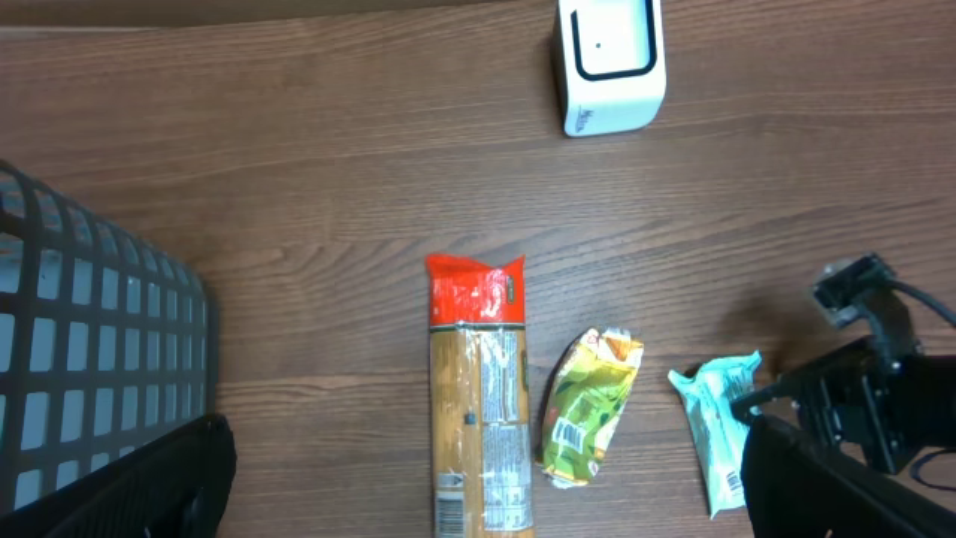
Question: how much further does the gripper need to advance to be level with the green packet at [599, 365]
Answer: roughly 10.2 in

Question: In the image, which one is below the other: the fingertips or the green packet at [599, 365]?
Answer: the fingertips

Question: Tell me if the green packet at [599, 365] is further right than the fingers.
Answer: yep

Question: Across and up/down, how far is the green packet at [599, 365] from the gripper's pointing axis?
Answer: 4.0 in right and 7.0 in down

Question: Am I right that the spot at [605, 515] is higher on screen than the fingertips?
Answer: nope

